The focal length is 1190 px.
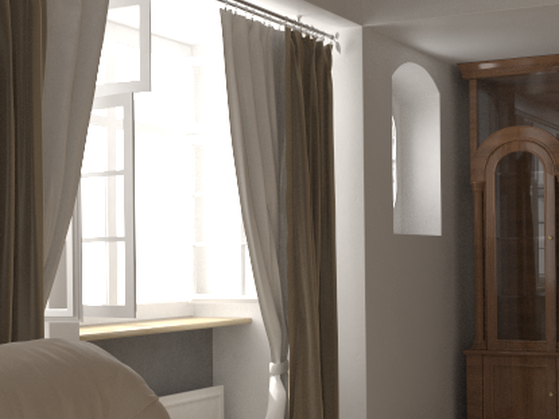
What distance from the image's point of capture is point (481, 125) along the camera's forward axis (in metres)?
7.38

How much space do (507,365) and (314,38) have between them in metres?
2.50

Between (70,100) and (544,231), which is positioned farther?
(544,231)

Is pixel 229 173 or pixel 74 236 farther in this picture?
pixel 229 173

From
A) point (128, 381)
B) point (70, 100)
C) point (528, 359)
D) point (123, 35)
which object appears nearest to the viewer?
point (128, 381)

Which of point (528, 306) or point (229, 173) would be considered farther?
point (528, 306)

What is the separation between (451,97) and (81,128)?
146 inches

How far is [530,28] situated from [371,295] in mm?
1623

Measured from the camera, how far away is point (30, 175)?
3.82 meters

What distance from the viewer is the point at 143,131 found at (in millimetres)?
6154

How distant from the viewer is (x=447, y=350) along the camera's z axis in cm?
728

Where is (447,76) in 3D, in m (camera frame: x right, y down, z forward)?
(1.02, -0.81, 7.41)

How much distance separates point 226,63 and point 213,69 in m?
1.33

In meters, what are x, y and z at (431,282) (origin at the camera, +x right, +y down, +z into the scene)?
(0.89, 0.43, 7.05)

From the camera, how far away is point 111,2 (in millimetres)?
5028

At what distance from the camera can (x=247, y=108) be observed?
5.39 m

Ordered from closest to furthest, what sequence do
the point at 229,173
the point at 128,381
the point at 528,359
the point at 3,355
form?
the point at 3,355
the point at 128,381
the point at 229,173
the point at 528,359

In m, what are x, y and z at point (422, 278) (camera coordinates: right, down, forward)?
(0.82, 0.40, 6.90)

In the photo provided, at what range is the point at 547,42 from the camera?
676 cm

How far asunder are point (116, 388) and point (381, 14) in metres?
3.52

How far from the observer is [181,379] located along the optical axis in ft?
20.3

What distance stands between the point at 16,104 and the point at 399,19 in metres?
2.76

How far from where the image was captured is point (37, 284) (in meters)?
3.80
